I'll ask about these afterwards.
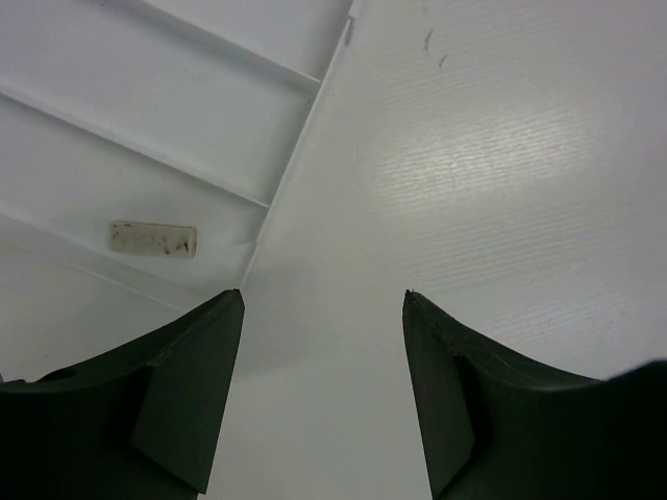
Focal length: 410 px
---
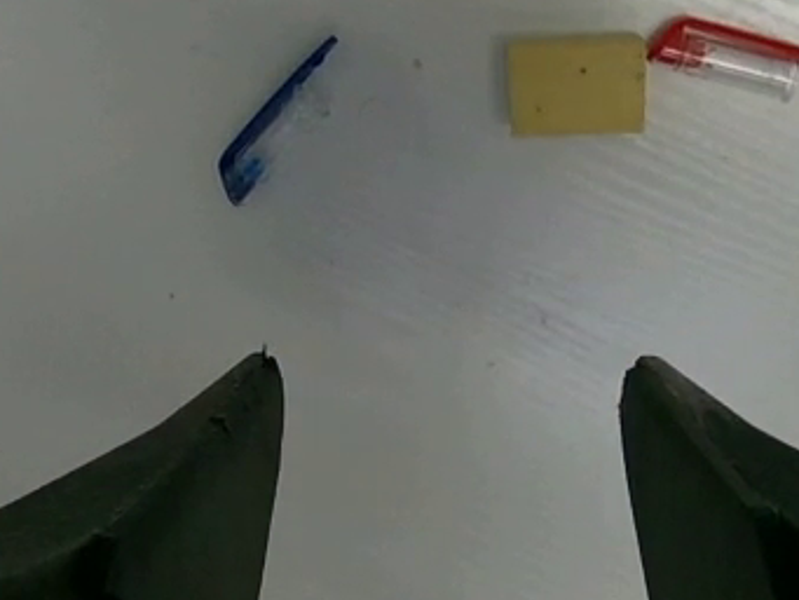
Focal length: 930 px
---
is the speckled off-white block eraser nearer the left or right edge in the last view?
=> Right
